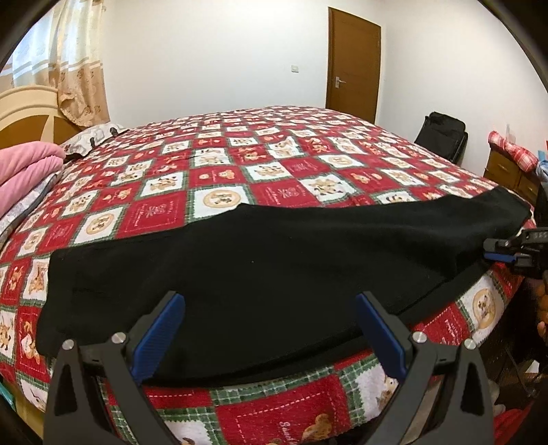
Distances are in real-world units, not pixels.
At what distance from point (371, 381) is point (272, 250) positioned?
14.7 cm

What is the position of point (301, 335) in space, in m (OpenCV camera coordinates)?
(0.025, 0.075, 0.141)

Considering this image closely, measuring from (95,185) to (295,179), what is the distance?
0.440 m

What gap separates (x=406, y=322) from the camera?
0.457 feet

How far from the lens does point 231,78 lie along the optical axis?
1742mm

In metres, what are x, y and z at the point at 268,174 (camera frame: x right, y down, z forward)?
(0.001, -0.105, 0.366)

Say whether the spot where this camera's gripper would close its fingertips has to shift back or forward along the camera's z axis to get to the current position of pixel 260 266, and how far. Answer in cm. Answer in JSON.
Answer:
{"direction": "forward", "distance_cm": 5.0}

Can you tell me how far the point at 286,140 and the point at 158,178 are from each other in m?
0.361

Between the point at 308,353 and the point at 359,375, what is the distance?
1.94 inches

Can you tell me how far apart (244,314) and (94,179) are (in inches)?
20.86

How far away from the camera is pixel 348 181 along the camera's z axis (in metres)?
0.341

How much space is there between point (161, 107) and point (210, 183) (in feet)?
6.731

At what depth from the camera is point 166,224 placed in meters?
0.237

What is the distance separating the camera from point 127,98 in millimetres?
1418

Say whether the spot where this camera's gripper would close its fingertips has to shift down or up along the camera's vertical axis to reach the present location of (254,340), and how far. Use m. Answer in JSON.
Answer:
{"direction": "down", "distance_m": 0.043}

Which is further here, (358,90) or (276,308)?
(358,90)

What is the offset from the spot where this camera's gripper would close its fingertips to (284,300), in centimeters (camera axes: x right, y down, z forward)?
(1.3, 1.8, 2.9)

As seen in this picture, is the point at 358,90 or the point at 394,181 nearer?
the point at 394,181

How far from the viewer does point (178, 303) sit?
0.100 metres

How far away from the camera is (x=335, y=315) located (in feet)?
0.493

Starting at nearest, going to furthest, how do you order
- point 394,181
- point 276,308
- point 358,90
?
1. point 276,308
2. point 394,181
3. point 358,90

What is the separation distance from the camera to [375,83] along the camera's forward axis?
2098 millimetres

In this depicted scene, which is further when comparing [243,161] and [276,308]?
[243,161]

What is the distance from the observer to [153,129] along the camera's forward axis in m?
0.878

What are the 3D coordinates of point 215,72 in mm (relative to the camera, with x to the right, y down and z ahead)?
(-540, -1664, 1644)

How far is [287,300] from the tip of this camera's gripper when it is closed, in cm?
3.7

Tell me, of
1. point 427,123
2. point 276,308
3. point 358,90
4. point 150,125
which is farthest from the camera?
point 358,90
